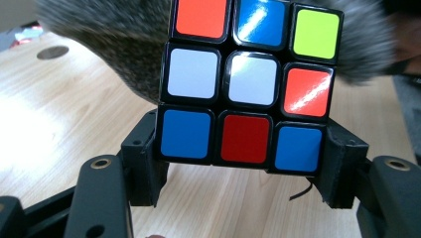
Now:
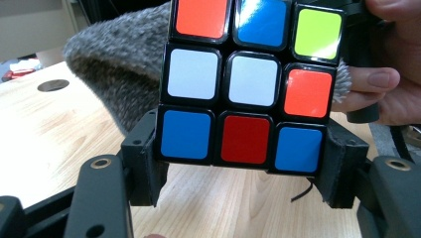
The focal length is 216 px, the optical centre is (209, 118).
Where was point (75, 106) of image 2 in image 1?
[77, 74]
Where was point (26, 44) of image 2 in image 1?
[26, 10]
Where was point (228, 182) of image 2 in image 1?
hidden
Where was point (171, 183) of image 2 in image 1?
hidden
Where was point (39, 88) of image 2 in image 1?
[38, 56]
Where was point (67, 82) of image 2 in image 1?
[66, 49]
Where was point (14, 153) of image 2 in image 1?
[19, 123]
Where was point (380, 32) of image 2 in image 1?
out of view
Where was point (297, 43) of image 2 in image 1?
moved
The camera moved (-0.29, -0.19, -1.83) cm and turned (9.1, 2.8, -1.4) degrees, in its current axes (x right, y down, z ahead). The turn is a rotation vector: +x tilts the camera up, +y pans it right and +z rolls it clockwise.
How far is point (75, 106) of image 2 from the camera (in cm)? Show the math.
Match in image 1: (77, 74)
Lens distortion: small
Without the rotation = (77, 74) rotated by (-9.1, -2.8, 1.4) degrees = (66, 105)
Parallax in x = 66 - 75 = -9 px, too small to triangulate
Depth ≈ 32.8 cm
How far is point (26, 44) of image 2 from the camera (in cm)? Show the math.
Match in image 1: (26, 10)
Lens distortion: small
Without the rotation = (26, 10) rotated by (-9.1, -2.8, 1.4) degrees = (22, 42)
Parallax in x = 22 - 26 = -4 px, too small to triangulate
Depth ≈ 137.5 cm
